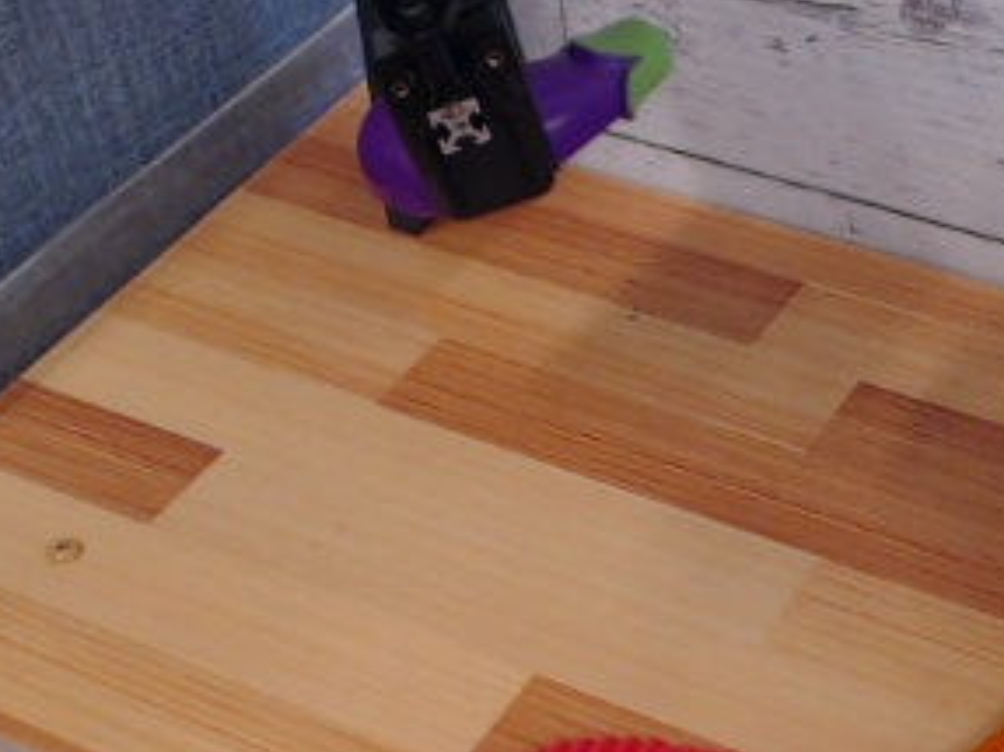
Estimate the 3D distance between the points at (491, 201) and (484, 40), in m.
0.05
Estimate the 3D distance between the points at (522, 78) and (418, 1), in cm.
3.3
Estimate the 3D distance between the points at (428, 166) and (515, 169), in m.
0.02
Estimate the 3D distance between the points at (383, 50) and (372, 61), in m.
0.003
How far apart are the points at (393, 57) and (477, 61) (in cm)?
1.7
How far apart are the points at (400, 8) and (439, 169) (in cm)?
4.6
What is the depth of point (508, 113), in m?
0.44
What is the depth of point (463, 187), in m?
0.47
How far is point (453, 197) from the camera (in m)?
0.46
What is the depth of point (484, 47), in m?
0.43
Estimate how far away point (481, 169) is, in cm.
46.3
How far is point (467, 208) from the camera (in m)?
0.47
